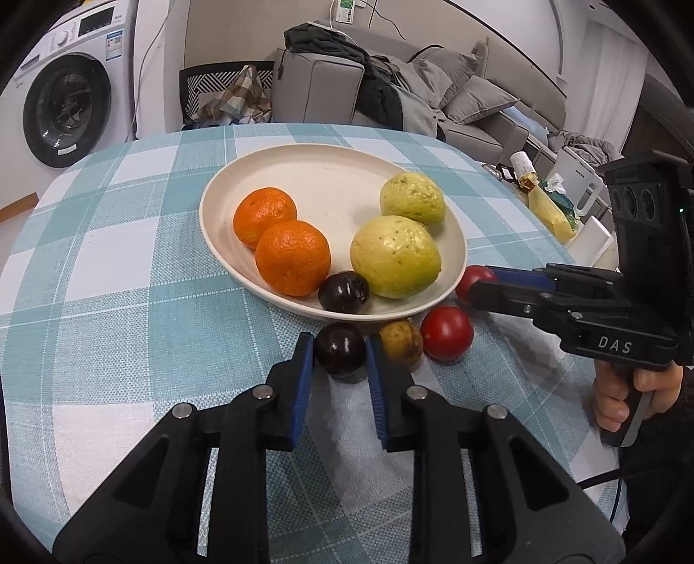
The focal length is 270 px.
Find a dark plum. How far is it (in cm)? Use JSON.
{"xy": [343, 292], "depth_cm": 16.6}
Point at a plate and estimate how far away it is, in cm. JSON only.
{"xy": [333, 185], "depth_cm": 28.8}
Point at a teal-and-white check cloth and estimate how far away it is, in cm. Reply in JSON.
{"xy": [124, 320], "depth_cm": 14.6}
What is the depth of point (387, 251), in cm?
17.0
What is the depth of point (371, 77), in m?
0.95
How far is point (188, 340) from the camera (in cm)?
15.3
